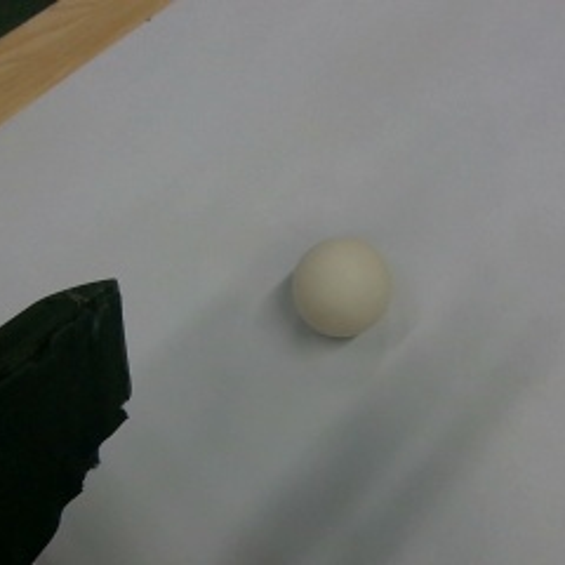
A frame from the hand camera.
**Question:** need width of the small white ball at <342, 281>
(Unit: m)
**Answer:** About 0.038 m

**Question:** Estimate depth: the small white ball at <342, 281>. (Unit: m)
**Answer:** About 0.193 m

